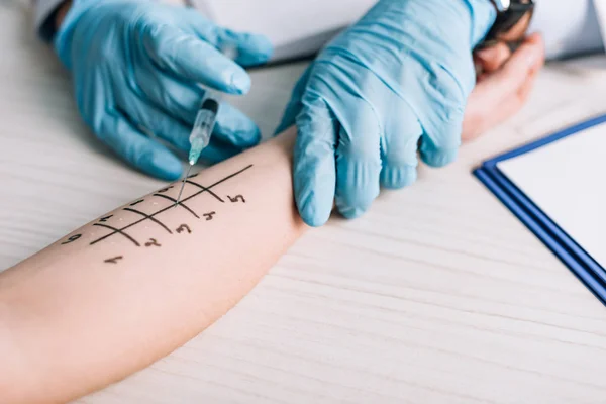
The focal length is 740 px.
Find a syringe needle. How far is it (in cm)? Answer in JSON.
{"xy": [183, 185], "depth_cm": 37.4}
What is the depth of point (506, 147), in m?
0.445
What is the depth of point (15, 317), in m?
0.314
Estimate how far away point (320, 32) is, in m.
0.495
